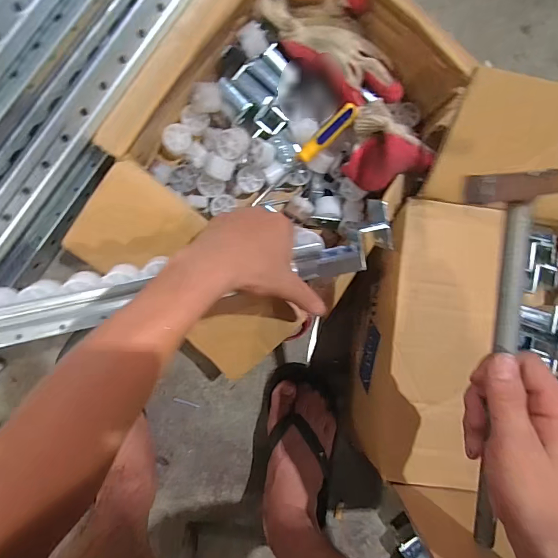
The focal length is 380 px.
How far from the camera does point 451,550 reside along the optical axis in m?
0.331

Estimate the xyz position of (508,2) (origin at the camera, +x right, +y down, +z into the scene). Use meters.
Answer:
(0.354, -0.428, 0.568)

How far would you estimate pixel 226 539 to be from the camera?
1.858 ft

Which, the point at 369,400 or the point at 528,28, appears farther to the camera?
the point at 528,28

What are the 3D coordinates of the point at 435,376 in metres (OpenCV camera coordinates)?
(0.168, 0.104, 0.410)

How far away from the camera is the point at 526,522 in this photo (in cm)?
24.6

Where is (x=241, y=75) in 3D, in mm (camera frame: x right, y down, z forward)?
(-47, -256, 463)

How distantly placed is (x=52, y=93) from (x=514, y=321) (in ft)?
1.584

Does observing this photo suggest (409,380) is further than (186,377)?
No

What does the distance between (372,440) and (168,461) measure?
0.286 meters

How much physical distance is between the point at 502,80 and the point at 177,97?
0.346 meters

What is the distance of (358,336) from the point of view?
1.667 ft

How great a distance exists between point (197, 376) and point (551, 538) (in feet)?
1.331

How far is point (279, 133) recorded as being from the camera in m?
0.476

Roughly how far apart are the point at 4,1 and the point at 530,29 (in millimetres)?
710

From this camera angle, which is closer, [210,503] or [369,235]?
[369,235]

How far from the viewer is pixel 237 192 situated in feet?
1.623

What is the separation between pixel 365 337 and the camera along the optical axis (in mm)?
486

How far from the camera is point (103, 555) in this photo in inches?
11.56

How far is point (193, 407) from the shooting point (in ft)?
1.745

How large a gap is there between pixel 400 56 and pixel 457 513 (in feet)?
1.704
